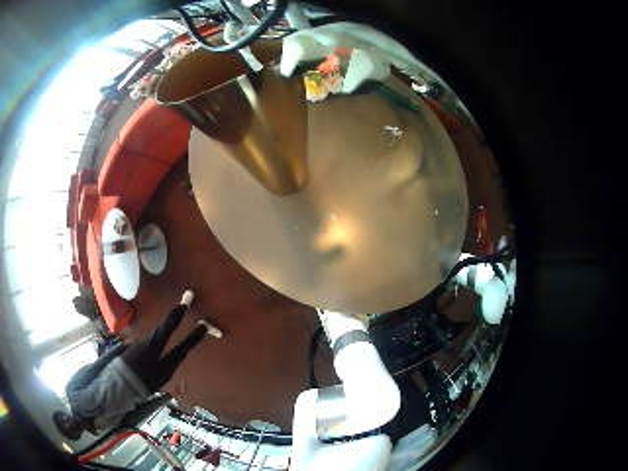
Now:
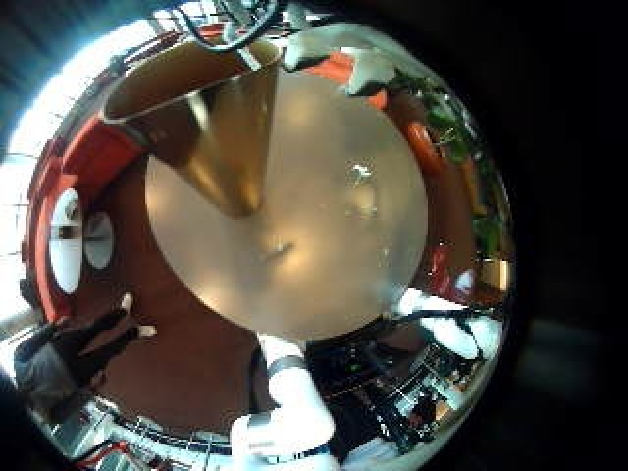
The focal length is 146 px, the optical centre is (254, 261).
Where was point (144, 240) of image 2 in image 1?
[196, 243]
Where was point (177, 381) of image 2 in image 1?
[237, 371]
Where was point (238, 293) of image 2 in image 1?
[297, 271]
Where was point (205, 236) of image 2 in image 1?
[258, 221]
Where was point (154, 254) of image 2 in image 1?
[207, 254]
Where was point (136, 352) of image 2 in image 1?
[198, 346]
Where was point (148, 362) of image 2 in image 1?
[209, 354]
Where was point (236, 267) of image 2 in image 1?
[292, 246]
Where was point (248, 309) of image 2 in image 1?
[308, 286]
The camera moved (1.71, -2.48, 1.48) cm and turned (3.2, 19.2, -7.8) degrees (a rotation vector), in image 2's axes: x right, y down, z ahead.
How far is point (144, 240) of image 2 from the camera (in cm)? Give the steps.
Match in image 1: (196, 243)
Lens distortion: too large to triangulate
Estimated depth ≈ 110.9 cm
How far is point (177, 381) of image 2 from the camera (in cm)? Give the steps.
Match in image 1: (237, 371)
Lens distortion: too large to triangulate
Estimated depth ≈ 121.2 cm
